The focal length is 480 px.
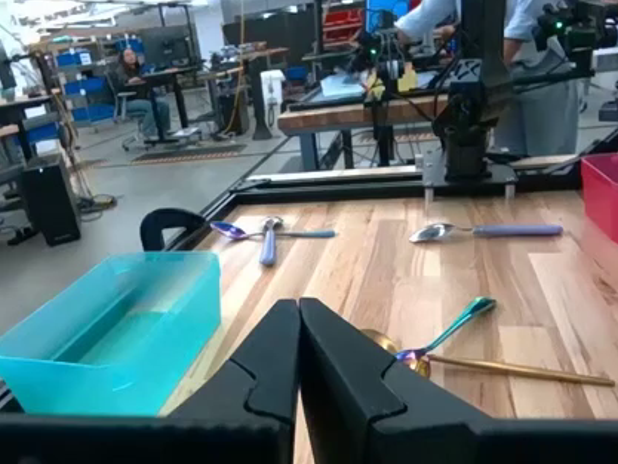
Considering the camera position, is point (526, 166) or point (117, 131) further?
point (117, 131)

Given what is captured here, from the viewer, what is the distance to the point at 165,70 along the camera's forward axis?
502.5 centimetres

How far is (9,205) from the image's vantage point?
3678mm

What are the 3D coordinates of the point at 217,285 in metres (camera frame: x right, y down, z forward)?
(-0.088, 0.051, 0.452)

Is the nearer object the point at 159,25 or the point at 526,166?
the point at 526,166

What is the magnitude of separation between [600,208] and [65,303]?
0.559 metres

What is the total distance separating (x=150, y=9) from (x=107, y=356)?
518.3 centimetres

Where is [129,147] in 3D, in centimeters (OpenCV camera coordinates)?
(-216.5, -101.9, 560.4)

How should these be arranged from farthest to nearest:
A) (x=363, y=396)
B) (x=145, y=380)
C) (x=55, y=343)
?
(x=55, y=343), (x=145, y=380), (x=363, y=396)

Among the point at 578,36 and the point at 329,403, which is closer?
the point at 329,403

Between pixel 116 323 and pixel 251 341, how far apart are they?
44.4cm

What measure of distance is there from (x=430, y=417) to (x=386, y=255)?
512 mm

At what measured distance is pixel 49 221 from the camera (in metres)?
3.432

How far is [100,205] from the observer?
400.9 centimetres

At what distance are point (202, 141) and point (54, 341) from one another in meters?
5.523

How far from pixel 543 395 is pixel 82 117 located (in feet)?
19.412

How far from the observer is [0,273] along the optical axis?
10.012 ft

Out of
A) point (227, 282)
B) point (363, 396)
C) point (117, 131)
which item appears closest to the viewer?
point (363, 396)

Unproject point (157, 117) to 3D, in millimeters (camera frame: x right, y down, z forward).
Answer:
(-1737, -1309, 5367)

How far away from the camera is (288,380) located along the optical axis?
0.221 feet

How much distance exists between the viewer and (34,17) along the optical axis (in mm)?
4295

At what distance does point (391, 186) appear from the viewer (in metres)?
0.762

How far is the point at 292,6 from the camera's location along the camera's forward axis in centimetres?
487.8
